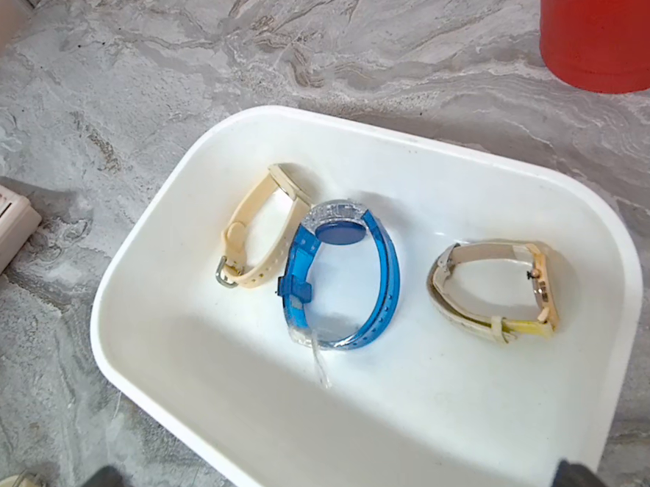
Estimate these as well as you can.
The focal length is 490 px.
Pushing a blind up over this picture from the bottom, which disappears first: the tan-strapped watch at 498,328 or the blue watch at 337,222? the tan-strapped watch
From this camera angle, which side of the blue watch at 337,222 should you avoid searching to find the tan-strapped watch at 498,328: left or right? left
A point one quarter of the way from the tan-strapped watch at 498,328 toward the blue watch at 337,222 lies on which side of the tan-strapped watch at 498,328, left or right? left
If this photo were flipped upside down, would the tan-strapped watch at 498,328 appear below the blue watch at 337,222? no
